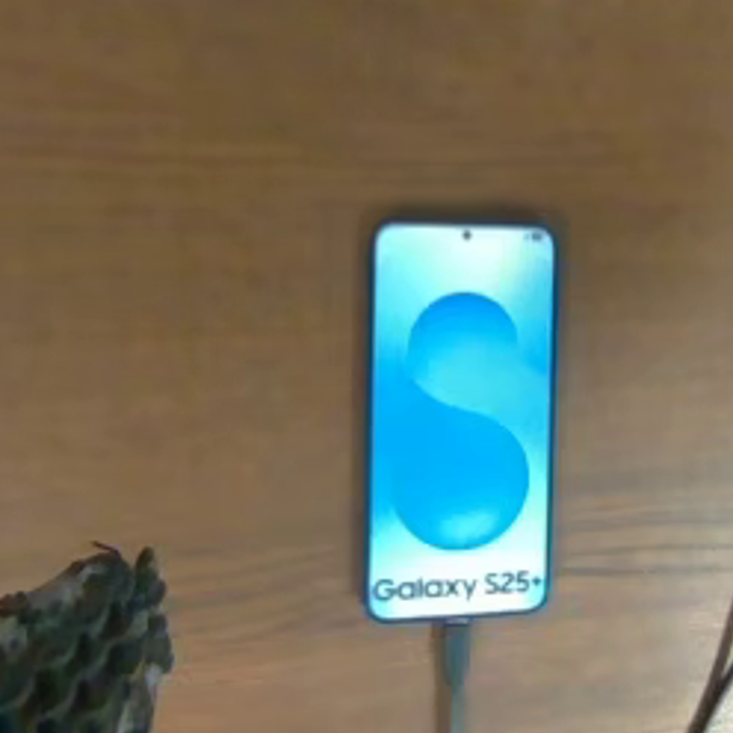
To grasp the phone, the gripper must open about 7.3 cm.
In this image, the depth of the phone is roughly 38.3 cm.
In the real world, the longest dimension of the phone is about 15.7 cm.
